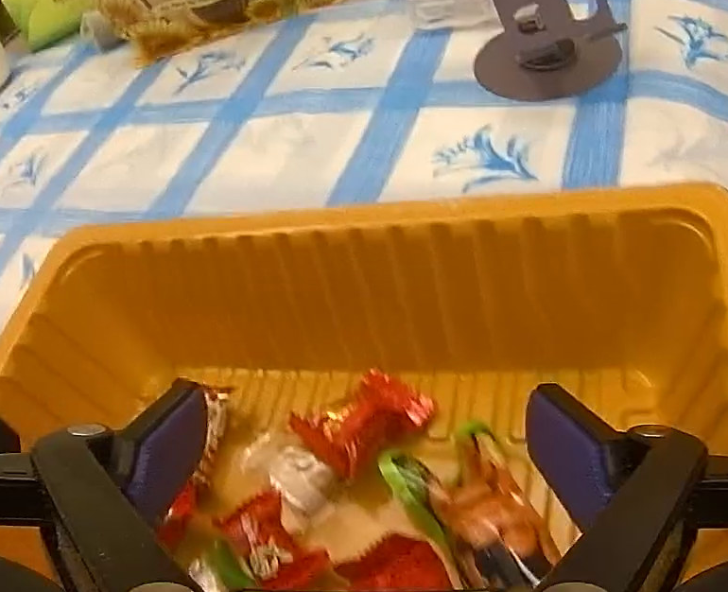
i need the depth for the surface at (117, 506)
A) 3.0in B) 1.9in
A
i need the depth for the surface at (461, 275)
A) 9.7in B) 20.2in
A
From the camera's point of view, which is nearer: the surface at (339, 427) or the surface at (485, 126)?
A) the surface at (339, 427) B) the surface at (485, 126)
A
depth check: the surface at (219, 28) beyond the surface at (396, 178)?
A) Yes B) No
A
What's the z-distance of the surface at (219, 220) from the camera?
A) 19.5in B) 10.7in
B
